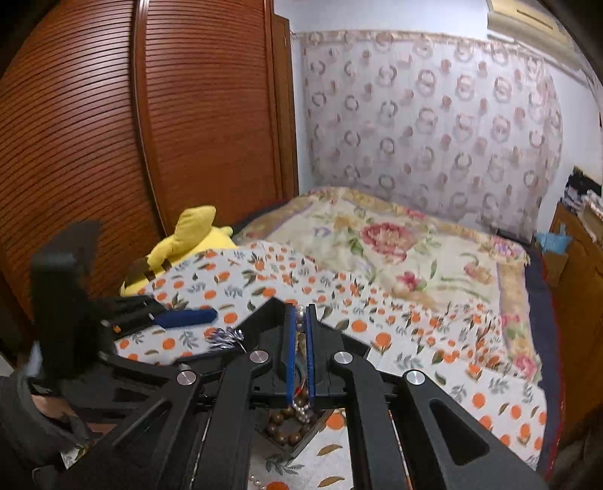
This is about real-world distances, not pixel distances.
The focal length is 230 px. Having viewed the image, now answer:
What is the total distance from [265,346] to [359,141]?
81.33 inches

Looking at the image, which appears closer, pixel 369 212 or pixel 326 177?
pixel 369 212

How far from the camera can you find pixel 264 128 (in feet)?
3.52

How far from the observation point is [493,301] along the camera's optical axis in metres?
0.61

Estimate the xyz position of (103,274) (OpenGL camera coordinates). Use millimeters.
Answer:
(-729, -76, -628)

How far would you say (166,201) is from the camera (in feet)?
2.50

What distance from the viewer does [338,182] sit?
2.14m

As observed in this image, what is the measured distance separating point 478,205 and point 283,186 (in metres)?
1.57

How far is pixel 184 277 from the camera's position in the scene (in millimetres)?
394

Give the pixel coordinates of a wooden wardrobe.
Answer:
(94, 132)

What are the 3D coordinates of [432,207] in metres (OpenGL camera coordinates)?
(1.133, 0.398, -1.729)

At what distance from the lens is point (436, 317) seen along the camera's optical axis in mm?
574

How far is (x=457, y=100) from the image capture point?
3.766 ft

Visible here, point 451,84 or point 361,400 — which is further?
point 451,84

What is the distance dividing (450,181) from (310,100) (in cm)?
143.6

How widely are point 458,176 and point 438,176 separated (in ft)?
0.58

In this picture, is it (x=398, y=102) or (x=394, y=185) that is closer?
(x=398, y=102)

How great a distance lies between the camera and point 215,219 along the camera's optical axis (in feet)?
3.29
